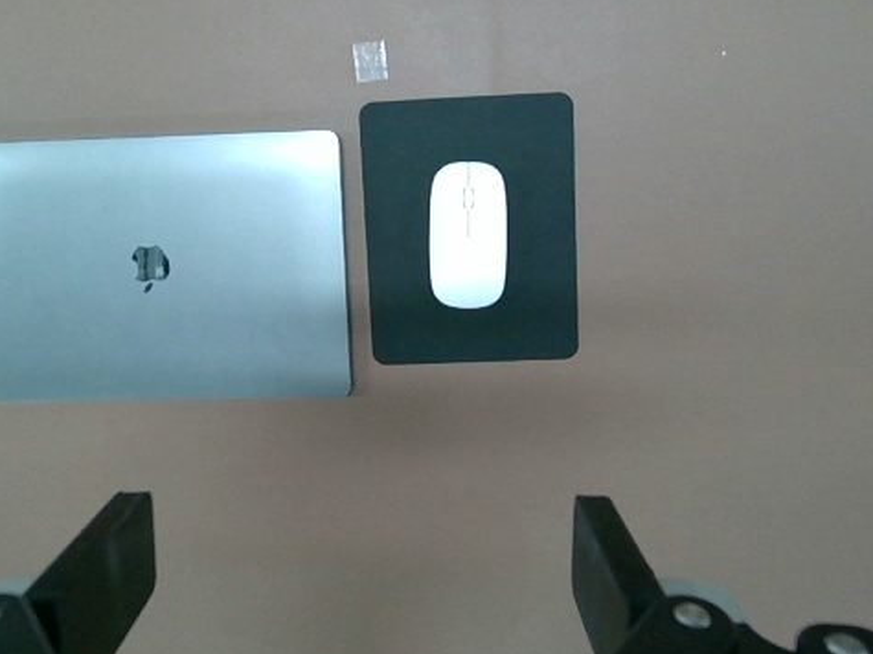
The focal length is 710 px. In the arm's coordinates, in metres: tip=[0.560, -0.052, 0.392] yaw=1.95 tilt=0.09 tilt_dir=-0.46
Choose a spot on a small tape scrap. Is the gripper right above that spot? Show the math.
Small tape scrap: at (372, 63)
Spot straight below the gripper: (430, 248)
Gap right in the picture ≈ -0.043 m
Gap up in the picture ≈ 0.142 m
Picture right, in the arm's axes = (cos(yaw), sin(yaw)) = (cos(1.95), sin(1.95)) = (-0.370, 0.929)
Picture up, in the arm's axes = (-sin(yaw), cos(yaw)) = (-0.929, -0.370)
Move = gap right × picture right + gap up × picture up = -0.043 × (-0.370, 0.929) + 0.142 × (-0.929, -0.370) = (-0.116, -0.092) m
Goal = tip + move = (0.560, -0.052) + (-0.116, -0.092) = (0.444, -0.144) m
Length of the move = √((-0.116)² + (-0.092)²) = 0.148 m
Lined up (within 0.02 m)? 0.148 ≥ 0.02, so no
